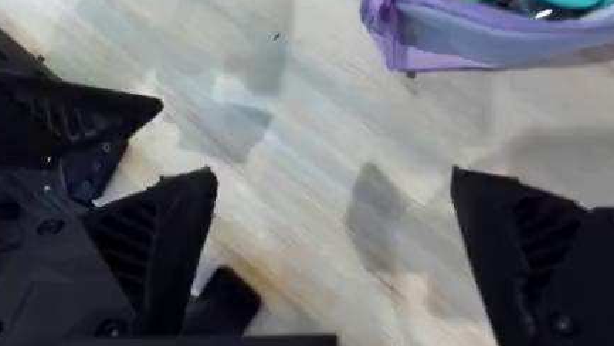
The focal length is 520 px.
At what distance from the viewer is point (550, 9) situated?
28.6 centimetres

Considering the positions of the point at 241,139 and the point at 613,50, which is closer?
the point at 613,50

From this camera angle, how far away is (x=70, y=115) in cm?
26.1

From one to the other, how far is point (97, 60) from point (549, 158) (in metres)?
0.371

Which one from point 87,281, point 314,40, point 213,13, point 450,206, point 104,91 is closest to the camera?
point 87,281

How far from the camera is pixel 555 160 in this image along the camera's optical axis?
12.72 inches

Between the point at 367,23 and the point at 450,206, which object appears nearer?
the point at 367,23

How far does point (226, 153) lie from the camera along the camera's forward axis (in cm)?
41.4

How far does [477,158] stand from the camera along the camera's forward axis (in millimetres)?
341

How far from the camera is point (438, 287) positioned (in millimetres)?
360

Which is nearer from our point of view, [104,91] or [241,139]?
[104,91]

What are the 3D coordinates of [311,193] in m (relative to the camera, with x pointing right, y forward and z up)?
(0.003, 0.389, -0.015)

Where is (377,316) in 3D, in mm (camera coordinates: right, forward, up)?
(51, 379, -104)

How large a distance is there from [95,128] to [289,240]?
7.03 inches

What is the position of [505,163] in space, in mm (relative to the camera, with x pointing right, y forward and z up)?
(130, 335, 6)

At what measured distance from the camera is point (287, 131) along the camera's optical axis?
15.41 inches

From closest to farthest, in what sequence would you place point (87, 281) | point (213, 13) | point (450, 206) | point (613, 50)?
point (87, 281) < point (613, 50) < point (450, 206) < point (213, 13)

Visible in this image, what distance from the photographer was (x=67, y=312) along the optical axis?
0.389 ft

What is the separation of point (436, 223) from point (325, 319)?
11.3 cm

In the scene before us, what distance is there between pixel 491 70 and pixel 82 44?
34.4 centimetres

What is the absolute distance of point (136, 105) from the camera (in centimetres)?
27.9

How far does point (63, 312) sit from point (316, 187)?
0.276 metres

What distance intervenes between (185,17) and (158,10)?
0.089 feet
